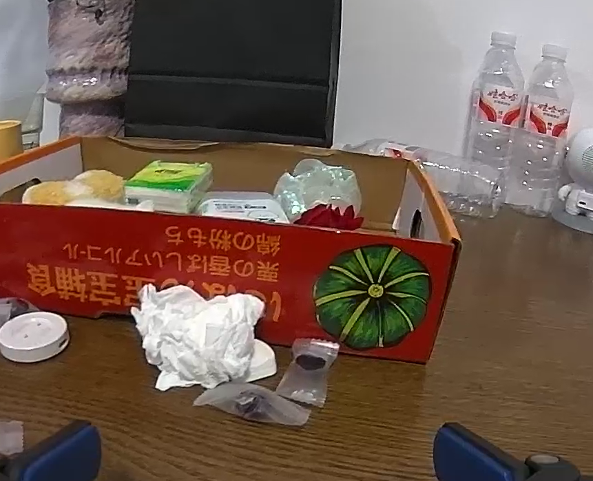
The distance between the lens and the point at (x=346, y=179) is 42.8 centimeters.
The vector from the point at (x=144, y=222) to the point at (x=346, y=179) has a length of 21.3 centimeters.
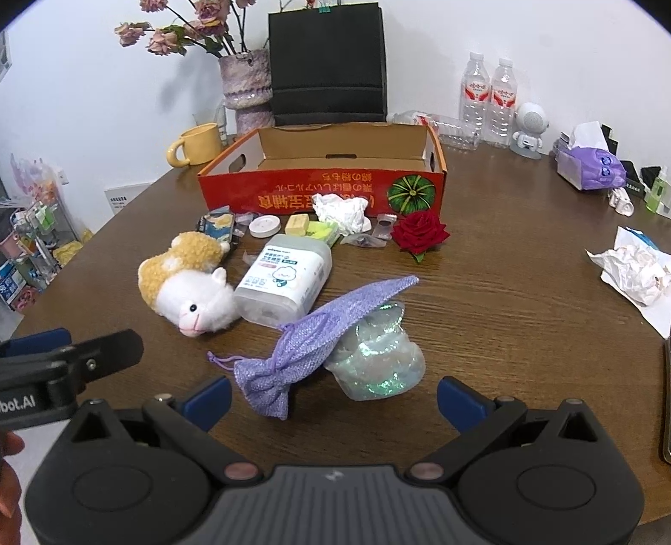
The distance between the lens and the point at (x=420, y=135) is 52.7 centimeters.
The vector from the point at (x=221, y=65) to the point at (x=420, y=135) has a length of 51.2 centimeters.
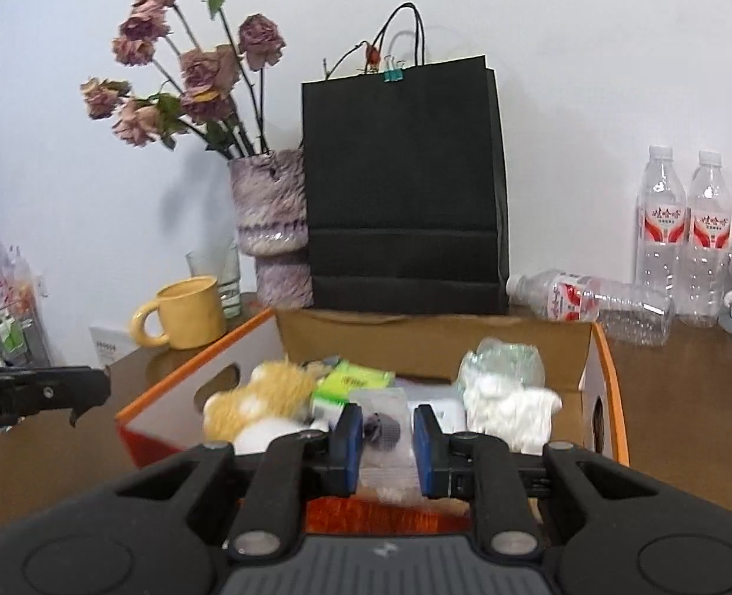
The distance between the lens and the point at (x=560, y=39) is 46.3 centimeters.
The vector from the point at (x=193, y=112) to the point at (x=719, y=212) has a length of 67.6 centimeters.
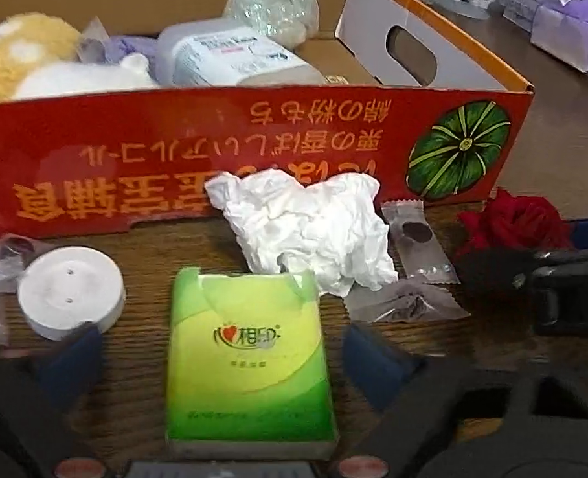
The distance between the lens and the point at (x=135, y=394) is 15.1 centimeters.
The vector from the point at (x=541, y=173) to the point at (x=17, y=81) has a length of 32.2 centimeters.
